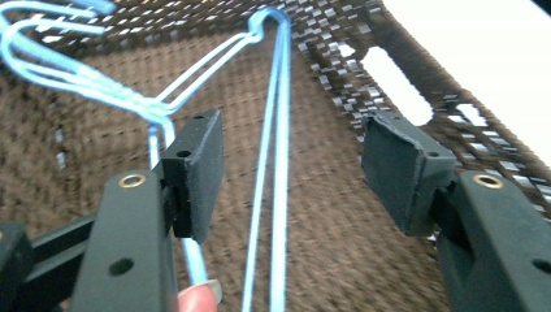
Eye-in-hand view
Prompt: Please report the distance between the lens and point (x=329, y=24).
Options: 0.276m | 0.143m
Response: 0.276m

Prompt: Please report the distance between the lens and point (x=322, y=55).
Options: 0.979m | 0.535m | 0.292m | 0.159m
Response: 0.292m

Prompt: Please report the distance between the lens and point (x=267, y=154).
Options: 1.802m | 0.257m | 0.492m | 0.941m
Response: 0.257m

Prompt: Please report the distance between the lens and point (x=243, y=180).
Options: 0.506m | 0.240m | 1.064m
Response: 0.240m

Prompt: Please report the distance between the lens and point (x=339, y=204).
Options: 0.247m | 0.115m
Response: 0.247m

Prompt: Please report the distance between the lens and point (x=274, y=151).
Options: 0.963m | 0.259m | 1.856m | 0.500m
Response: 0.259m

Prompt: Along the viewing direction, how far away is point (x=359, y=112)?
Options: 0.091m | 0.158m | 0.053m | 0.272m
Response: 0.272m

Prompt: Give the 3D distance separating point (x=243, y=180) and point (x=359, y=112).
Options: 0.079m | 0.129m | 0.210m | 0.048m
Response: 0.129m

